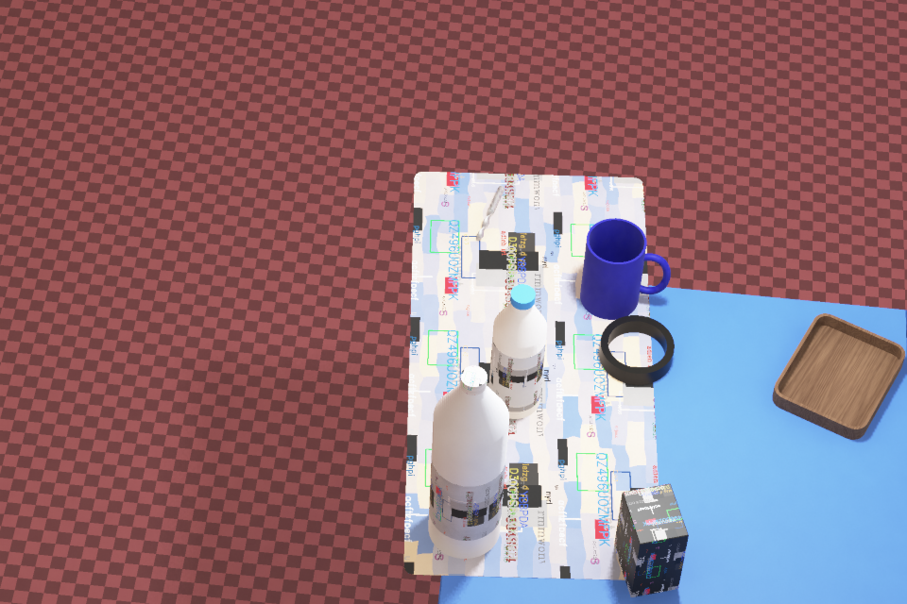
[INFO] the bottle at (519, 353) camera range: 3.01 meters
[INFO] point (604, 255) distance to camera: 3.23 meters
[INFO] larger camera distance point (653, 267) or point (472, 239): point (653, 267)
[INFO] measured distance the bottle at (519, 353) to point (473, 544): 0.24 meters
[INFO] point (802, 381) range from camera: 3.16 meters
